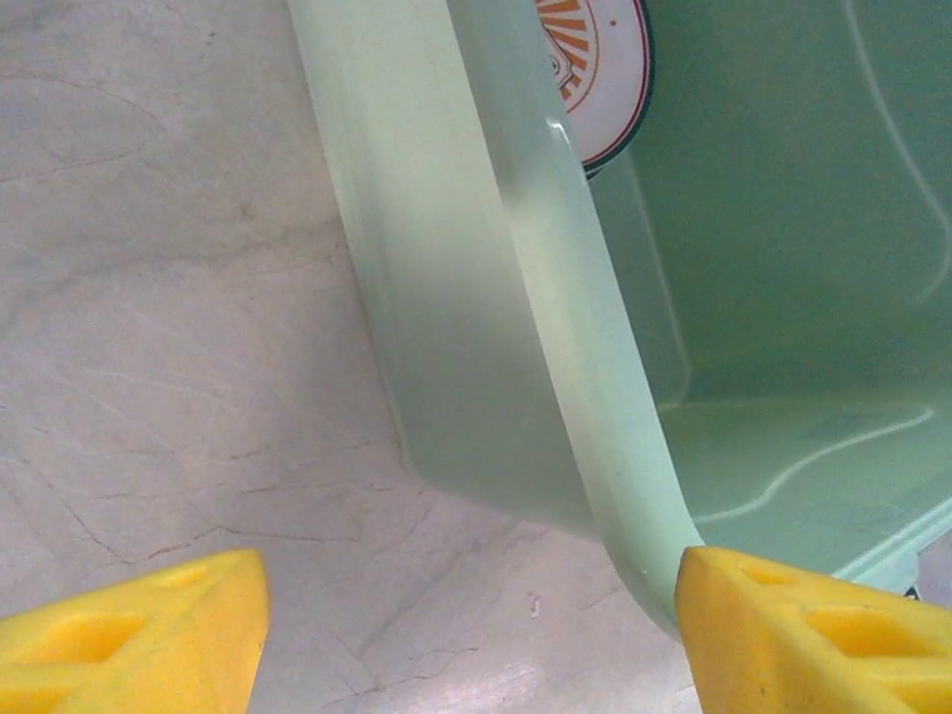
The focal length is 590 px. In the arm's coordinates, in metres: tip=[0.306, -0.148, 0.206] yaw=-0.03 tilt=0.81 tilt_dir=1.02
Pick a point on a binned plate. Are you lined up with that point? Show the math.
Binned plate: at (600, 37)
Where the gripper would land if lowered straight down: (274, 524)
Gap right in the picture ≈ 0.148 m
Gap up in the picture ≈ 0.258 m
Picture right, in the arm's axes = (cos(yaw), sin(yaw)) = (cos(-0.03), sin(-0.03)) = (1.000, -0.030)
Picture up, in the arm's axes = (-sin(yaw), cos(yaw)) = (0.030, 1.000)
Move = gap right × picture right + gap up × picture up = 0.148 × (1.000, -0.030) + 0.258 × (0.030, 1.000) = (0.156, 0.254) m
Goal = tip + move = (0.306, -0.148) + (0.156, 0.254) = (0.462, 0.106) m
Distance to move = √(0.156² + 0.254²) = 0.298 m
Lined up (within 0.02 m)? 0.298 ≥ 0.02, so no
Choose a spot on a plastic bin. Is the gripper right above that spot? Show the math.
Plastic bin: at (765, 238)
Where the gripper would land if lowered straight down: (274, 524)
Gap right in the picture ≈ 0.237 m
Gap up in the picture ≈ 0.146 m
Picture right, in the arm's axes = (cos(yaw), sin(yaw)) = (cos(-0.03), sin(-0.03)) = (1.000, -0.030)
Picture up, in the arm's axes = (-sin(yaw), cos(yaw)) = (0.030, 1.000)
Move = gap right × picture right + gap up × picture up = 0.237 × (1.000, -0.030) + 0.146 × (0.030, 1.000) = (0.241, 0.139) m
Goal = tip + move = (0.306, -0.148) + (0.241, 0.139) = (0.547, -0.009) m
Distance to move = √(0.241² + 0.139²) = 0.278 m
Lined up (within 0.02 m)? 0.278 ≥ 0.02, so no
